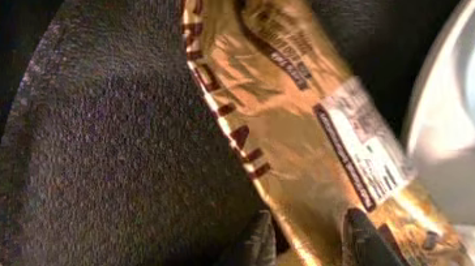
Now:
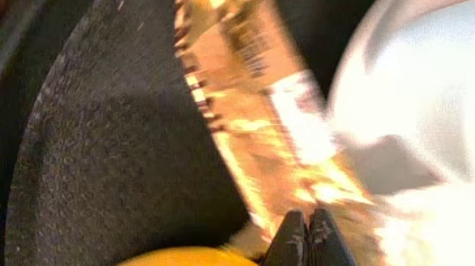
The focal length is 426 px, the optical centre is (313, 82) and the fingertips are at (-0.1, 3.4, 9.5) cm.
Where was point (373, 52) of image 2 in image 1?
[467, 49]
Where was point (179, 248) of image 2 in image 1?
out of view
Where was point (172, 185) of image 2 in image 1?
[195, 196]
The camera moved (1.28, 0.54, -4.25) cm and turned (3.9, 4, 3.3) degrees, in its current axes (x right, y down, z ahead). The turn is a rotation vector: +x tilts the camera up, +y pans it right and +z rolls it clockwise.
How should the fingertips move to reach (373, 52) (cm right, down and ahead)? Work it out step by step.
In image 1: (467, 49)
Lens distortion: small
Corrected for the turn = (467, 49) rotated by (-3.9, -4, -3.3) degrees = (432, 71)
Disparity in x = 432 - 373 = 59 px
Pixels from centre = 432 - 313 = 119 px
Depth = (focal length * move right - pixels from centre * move ahead) / disparity = (426 * 1.28 - 119 * (-4.25)) / 59 = (545.28 - (-505.75)) / 59 = 1051.03 / 59 = 17.8 cm
Right of the camera = (x - centre x) * depth / focal length = (373 - 313) * 17.8 / 426 = 2.5 cm
Down from the camera = (y - centre y) * depth / focal length = (52 - 82) * 17.8 / 426 = -1.3 cm
From the fingertips = (right, down, depth) - fingertips = (2.5, -1.3, 17.8) - (-0.1, 3.4, 9.5) = (2.6, -4.7, 8.3) cm
If I closed now, would that point be between the fingertips? no
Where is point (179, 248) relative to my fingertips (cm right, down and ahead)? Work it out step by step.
In image 1: out of view, so can't triangulate
Depth by eye ~ 17.2 cm
Right of the camera = (x - centre x) * depth / focal length = (179 - 313) * 17.2 / 426 = -5.4 cm
Down from the camera = (y - centre y) * depth / focal length = (248 - 82) * 17.2 / 426 = 6.7 cm
From the fingertips = (right, down, depth) - fingertips = (-5.4, 6.7, 17.2) - (-0.1, 3.4, 9.5) = (-5.3, 3.3, 7.7) cm
If I closed now, would that point be between the fingertips? no
